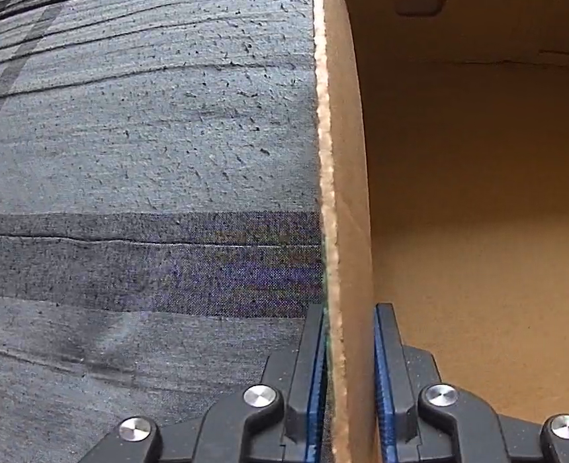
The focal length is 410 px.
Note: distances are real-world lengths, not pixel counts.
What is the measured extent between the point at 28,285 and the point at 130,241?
73 millimetres

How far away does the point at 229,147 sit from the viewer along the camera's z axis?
8.73 inches

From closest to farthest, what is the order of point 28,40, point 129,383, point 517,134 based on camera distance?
point 129,383 → point 517,134 → point 28,40

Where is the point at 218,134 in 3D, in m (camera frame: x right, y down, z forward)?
(-0.039, -0.054, 0.226)

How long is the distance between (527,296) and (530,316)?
0.034 feet

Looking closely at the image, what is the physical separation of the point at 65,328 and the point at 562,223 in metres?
0.266

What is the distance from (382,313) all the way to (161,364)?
11.5 centimetres

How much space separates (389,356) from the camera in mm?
93

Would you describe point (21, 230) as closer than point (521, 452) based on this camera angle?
No

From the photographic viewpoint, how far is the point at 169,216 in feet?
0.686

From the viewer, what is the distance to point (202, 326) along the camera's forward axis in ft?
0.604

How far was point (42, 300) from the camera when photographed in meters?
0.198

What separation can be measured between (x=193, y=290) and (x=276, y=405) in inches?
4.72

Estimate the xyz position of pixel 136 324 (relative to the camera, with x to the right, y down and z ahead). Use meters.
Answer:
(-0.073, 0.046, 0.188)

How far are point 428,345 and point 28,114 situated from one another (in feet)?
1.019

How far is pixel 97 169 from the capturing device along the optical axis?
0.751 ft

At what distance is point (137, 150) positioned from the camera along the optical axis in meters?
0.230

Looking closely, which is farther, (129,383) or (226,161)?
(226,161)

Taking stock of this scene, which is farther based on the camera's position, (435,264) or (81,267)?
(81,267)

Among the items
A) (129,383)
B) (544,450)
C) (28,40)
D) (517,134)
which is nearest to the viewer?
(544,450)

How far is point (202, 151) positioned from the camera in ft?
0.731

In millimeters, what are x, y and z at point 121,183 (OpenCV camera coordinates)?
(-95, -26, 222)

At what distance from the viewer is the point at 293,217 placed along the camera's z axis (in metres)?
0.200
